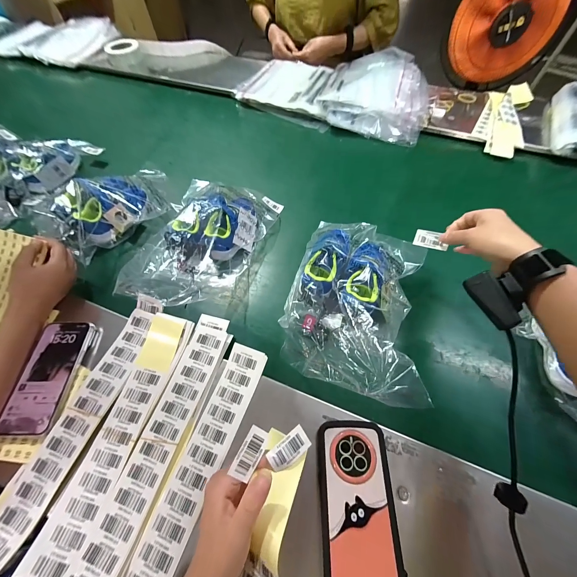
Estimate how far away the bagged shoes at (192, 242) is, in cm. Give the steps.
Edges: (120, 269), (247, 300)
True size ≈ 25.3 cm
Apparent size = sqrt((247 - 120)^2 + (300 - 269)^2) = 131 px
Focal length ≈ 250 px
Depth = focal length * true size / apparent size = 250 * 25.3 / 131 = 48.3 cm
